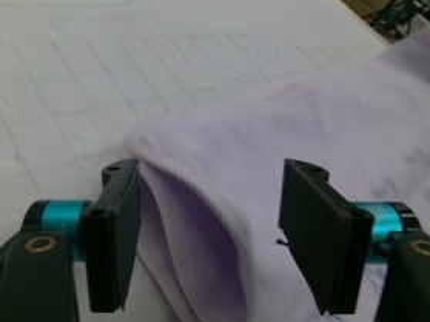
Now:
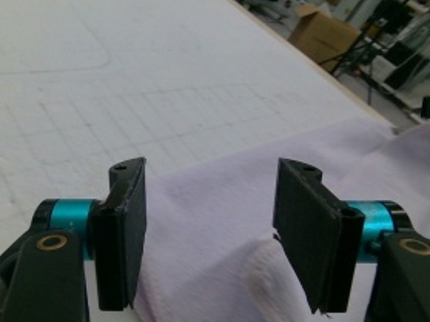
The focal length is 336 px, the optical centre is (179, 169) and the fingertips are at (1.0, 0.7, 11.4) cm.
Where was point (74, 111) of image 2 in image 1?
[91, 54]
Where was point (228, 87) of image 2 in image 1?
[267, 36]
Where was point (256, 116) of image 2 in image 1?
[297, 71]
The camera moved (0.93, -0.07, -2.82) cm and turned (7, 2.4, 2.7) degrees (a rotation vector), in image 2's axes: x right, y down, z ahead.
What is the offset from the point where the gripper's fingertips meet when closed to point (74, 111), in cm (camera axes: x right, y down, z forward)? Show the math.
Match in image 1: (91, 54)
Lens distortion: small
Corrected for the turn = (91, 54) rotated by (-7, -2.4, -2.7) degrees = (75, 102)
Shift in y = 102 - 111 = -9 px, too small to triangulate
Depth ≈ 21.1 cm
Right of the camera = (x - centre x) × depth / focal length = (74 - 179) × 21.1 / 336 = -6.6 cm
Down from the camera = (y - centre y) × depth / focal length = (111 - 169) × 21.1 / 336 = -3.6 cm
Offset = (right, down, depth) - fingertips = (-6.6, -3.6, 21.1) - (1.0, 0.7, 11.4) = (-7.6, -4.3, 9.7) cm
Is that point where the fingertips would close? no
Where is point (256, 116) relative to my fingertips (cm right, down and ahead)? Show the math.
Match in image 1: (297, 71)
Lens distortion: small
Corrected for the turn = (297, 71) rotated by (-7, -2.4, -2.7) degrees = (275, 110)
Shift in x = 275 - 256 = 19 px
Pixels from centre = 275 - 179 = 96 px
Depth = (focal length × move right - pixels from centre × move ahead) / shift = (336 × 0.93 - 96 × (-2.82)) / 19 = (312.48 - (-270.72)) / 19 = 583.2 / 19 = 30.7 cm
Right of the camera = (x - centre x) × depth / focal length = (256 - 179) × 30.7 / 336 = 7.0 cm
Down from the camera = (y - centre y) × depth / focal length = (116 - 169) × 30.7 / 336 = -4.8 cm
Offset = (right, down, depth) - fingertips = (7.0, -4.8, 30.7) - (1.0, 0.7, 11.4) = (6.0, -5.5, 19.3) cm
Is that point where the fingertips would close? no
